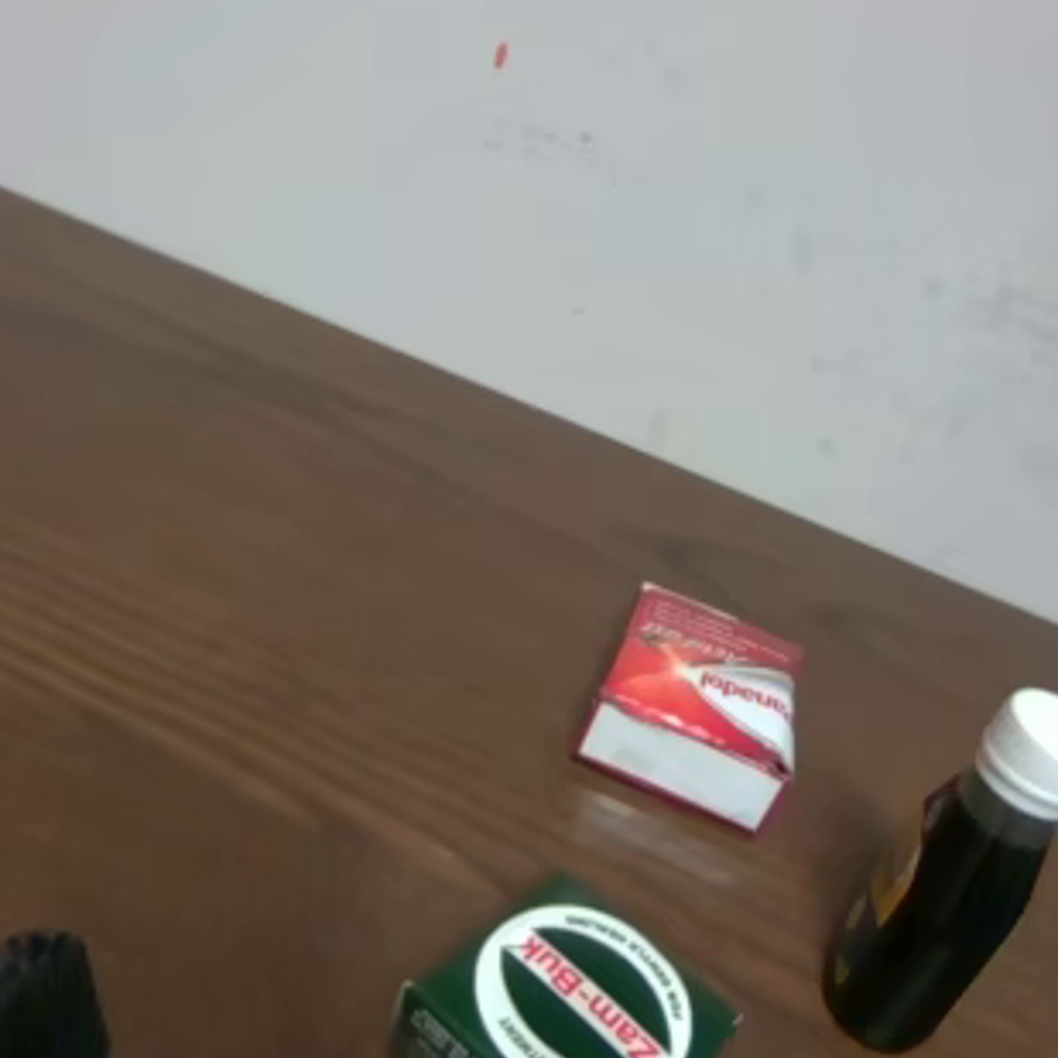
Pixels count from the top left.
| width (the red box at [696, 717]) | 6.5 cm |
| far object the dark bottle at [939, 909] vs the red box at [696, 717] | The red box |
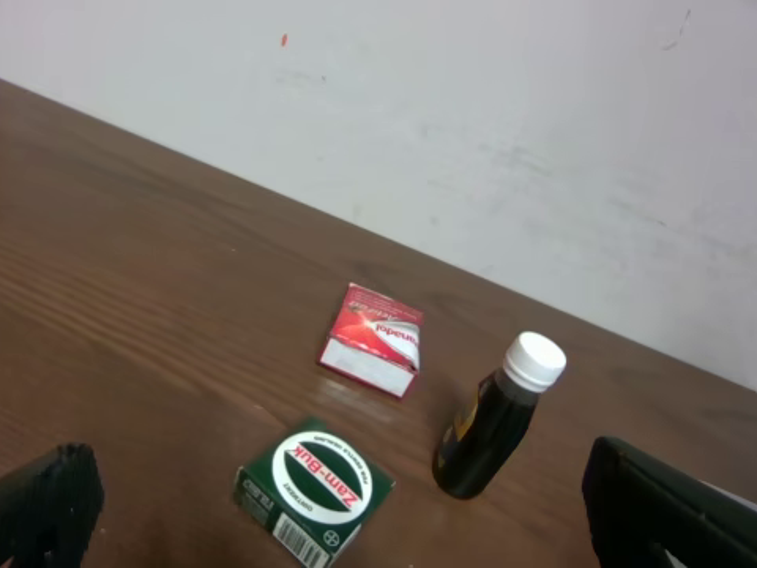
| width (the white cap at [535, 357]) | 2.9 cm |
| far object the green Zam-Buk box at [311, 488] vs the red box at [369, 352] | The red box |
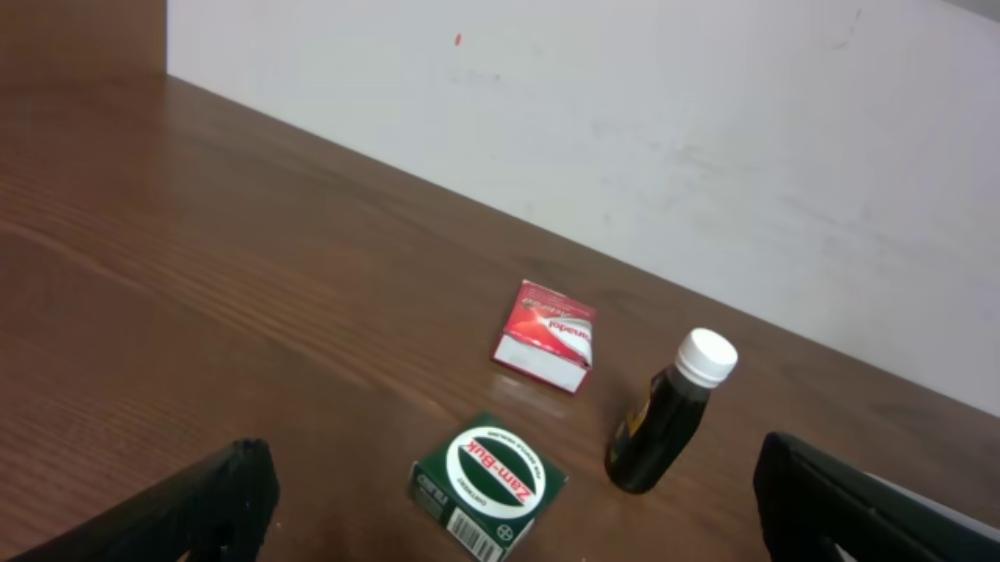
| far object the dark bottle at [653, 431] vs the red box at [547, 337] | The red box |
